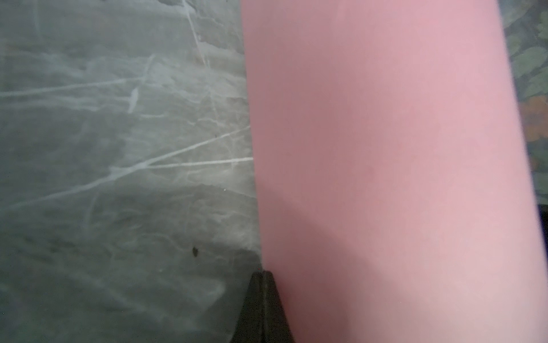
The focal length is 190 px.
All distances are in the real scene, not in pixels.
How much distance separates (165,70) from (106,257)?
8.0cm

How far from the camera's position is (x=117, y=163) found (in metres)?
0.080

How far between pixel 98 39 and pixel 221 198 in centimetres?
8.4

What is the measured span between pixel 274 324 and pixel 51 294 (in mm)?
82

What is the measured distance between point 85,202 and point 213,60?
0.271 feet

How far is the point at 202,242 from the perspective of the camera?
89 millimetres

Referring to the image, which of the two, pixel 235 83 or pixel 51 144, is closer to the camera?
pixel 51 144

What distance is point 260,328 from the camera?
0.220ft

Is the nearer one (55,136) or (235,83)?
(55,136)

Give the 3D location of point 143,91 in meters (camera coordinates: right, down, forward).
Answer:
(-0.055, -0.035, 0.087)

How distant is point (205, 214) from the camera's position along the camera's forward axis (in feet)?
0.297

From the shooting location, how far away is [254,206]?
0.100 meters

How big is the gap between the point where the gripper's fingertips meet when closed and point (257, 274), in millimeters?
9

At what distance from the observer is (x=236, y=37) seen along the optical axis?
0.106m

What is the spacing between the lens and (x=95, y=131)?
7.9 centimetres

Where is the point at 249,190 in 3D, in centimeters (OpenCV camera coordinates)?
(-0.8, 0.9, 10.0)

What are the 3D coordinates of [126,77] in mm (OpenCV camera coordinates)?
(-61, -39, 85)

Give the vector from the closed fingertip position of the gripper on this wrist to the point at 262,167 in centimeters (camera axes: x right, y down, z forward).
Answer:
(-0.2, -5.3, 0.7)

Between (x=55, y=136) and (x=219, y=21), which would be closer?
(x=55, y=136)

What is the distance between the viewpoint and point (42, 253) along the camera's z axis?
70 mm

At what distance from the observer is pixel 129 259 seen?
0.258 feet

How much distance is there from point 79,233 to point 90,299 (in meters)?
0.024
